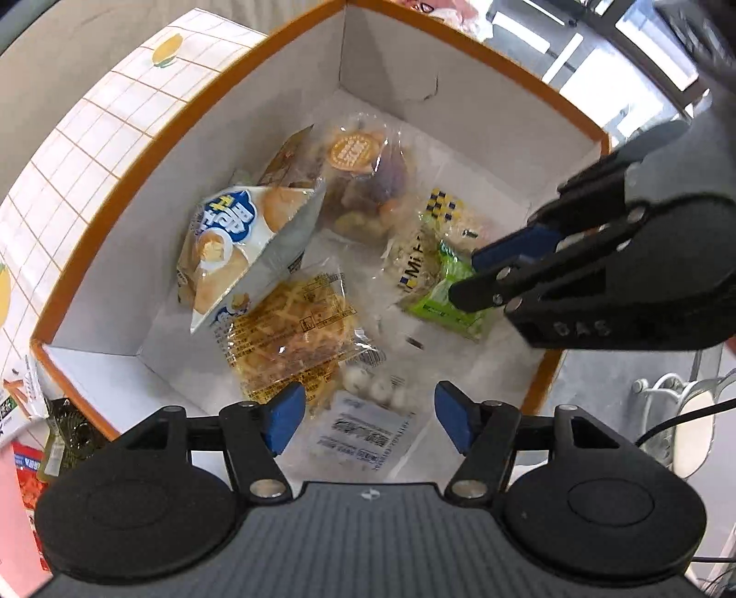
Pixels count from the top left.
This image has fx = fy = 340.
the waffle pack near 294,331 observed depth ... 0.20m
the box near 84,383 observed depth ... 0.12m
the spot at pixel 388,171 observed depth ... 0.20m
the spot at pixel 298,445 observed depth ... 0.21m
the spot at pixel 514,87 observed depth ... 0.18m
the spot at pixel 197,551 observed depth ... 0.04m
